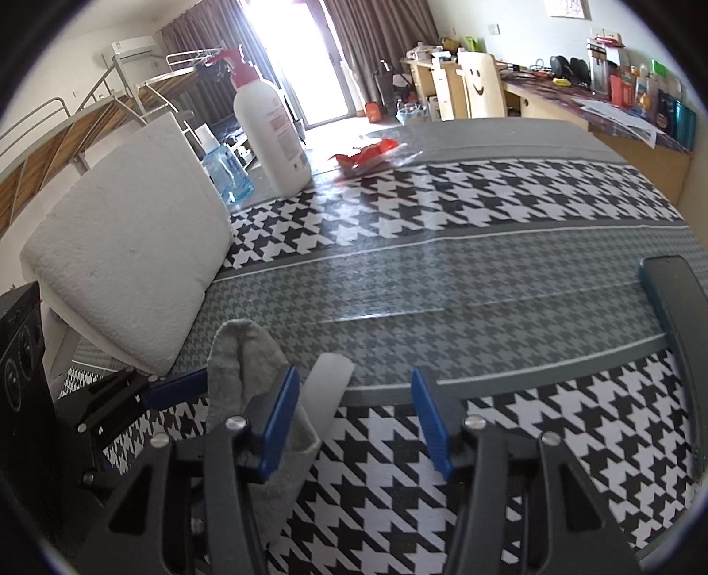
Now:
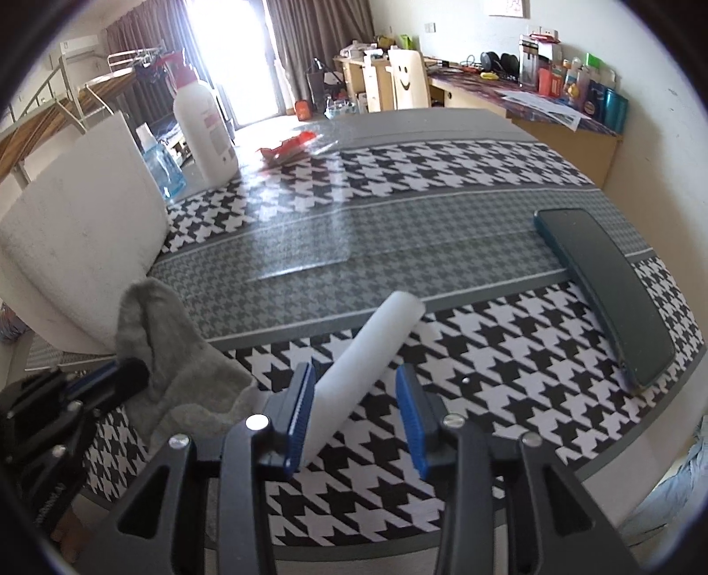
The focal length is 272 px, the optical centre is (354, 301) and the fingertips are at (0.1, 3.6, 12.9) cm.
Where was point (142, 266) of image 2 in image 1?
[200, 283]
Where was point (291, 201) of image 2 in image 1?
[374, 222]
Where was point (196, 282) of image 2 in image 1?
[261, 312]
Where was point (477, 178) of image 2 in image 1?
[578, 209]
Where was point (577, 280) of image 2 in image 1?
[674, 348]
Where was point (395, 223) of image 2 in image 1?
[497, 264]
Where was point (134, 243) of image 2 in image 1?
[191, 259]
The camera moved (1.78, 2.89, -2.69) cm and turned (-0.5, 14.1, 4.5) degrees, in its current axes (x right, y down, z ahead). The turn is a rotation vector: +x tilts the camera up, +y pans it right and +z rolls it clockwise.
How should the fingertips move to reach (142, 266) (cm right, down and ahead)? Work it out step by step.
Same point in image 1: (200, 283)
Lens distortion: too large to triangulate
Depth by eye ≈ 20.5 cm
Right of the camera ≈ -20.8 cm
Down from the camera ≈ -3.4 cm
Offset = (right, down, depth) - fingertips = (-20.8, -3.4, 20.5) - (0.1, 3.6, 12.9) = (-20.9, -7.0, 7.6) cm
Between the fingers? no
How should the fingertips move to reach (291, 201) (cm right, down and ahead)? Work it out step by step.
Same point in image 1: (374, 222)
Lens distortion: too large to triangulate
Depth by eye ≈ 23.9 cm
Right of the camera ≈ -5.9 cm
Down from the camera ≈ -9.4 cm
Offset = (right, down, depth) - fingertips = (-5.9, -9.4, 23.9) - (0.1, 3.6, 12.9) = (-6.0, -13.0, 11.0) cm
Between the fingers? no
